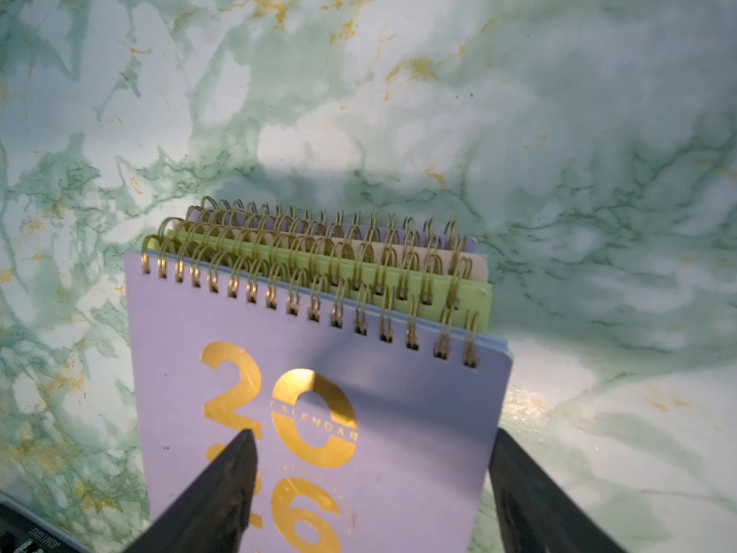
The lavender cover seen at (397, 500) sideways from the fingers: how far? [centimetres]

Right: 1.1 cm

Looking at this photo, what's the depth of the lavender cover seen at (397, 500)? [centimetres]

Approx. 10.5 cm

